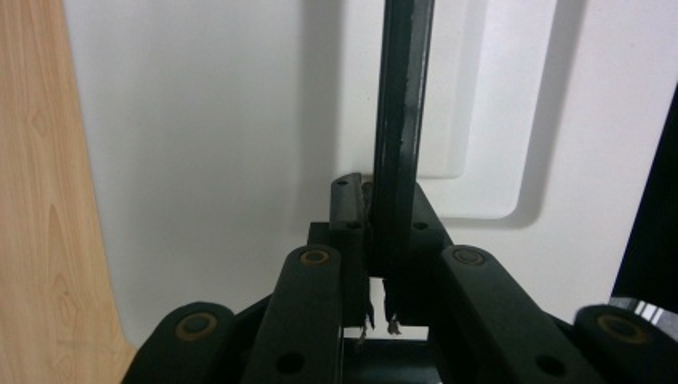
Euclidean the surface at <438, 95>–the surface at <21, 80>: 0.330m
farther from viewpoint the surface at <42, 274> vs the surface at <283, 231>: the surface at <42, 274>
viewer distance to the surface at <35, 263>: 0.335m
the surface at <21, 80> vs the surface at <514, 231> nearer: the surface at <514, 231>
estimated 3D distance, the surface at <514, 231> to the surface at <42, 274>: 0.419m
